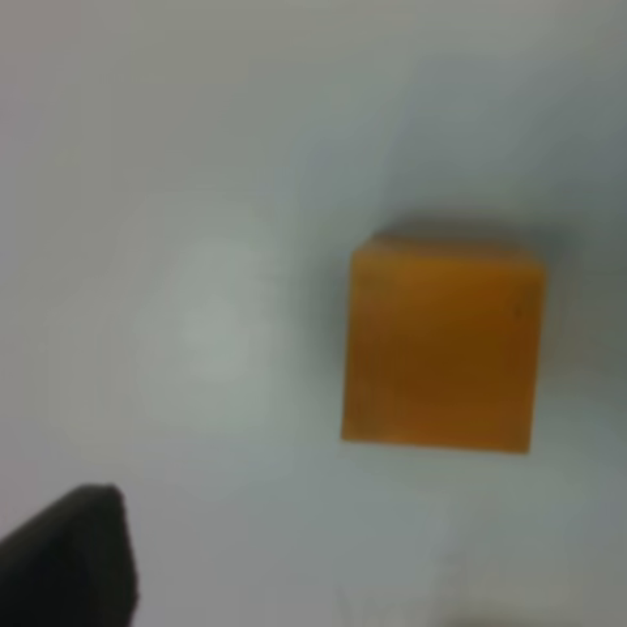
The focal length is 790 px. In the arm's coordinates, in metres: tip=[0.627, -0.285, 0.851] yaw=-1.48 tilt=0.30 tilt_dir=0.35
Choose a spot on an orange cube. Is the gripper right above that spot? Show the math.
Orange cube: at (442, 345)
Where the gripper would land: (439, 430)
Offset right in the image ≈ 0.000 m
Offset up in the image ≈ 0.019 m
Image right, in the arm's axes = (cos(yaw), sin(yaw)) = (cos(-1.48), sin(-1.48)) = (0.091, -0.996)
Image up, in the arm's axes = (-sin(yaw), cos(yaw)) = (0.996, 0.091)
Move = offset right × image right + offset up × image up = 0.000 × (0.091, -0.996) + 0.019 × (0.996, 0.091) = (0.019, 0.002) m
Goal = tip + move = (0.627, -0.285) + (0.019, 0.002) = (0.646, -0.283) m
Distance to move = √(0.019² + 0.002²) = 0.019 m
Lined up (within 0.02 m)? 0.019 < 0.02, so yes
